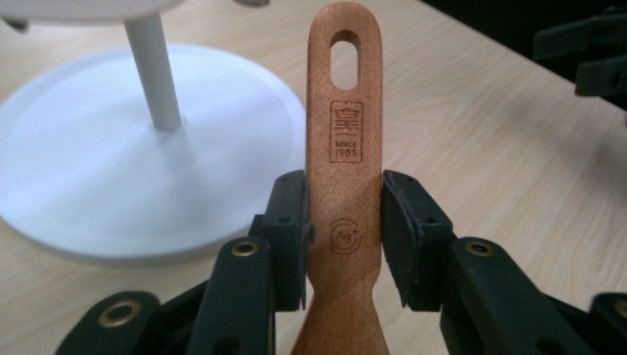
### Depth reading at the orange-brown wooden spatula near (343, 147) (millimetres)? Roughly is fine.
94 mm, roughly.

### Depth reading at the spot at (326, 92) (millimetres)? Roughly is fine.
95 mm, roughly.

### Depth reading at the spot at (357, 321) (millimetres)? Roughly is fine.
87 mm, roughly.

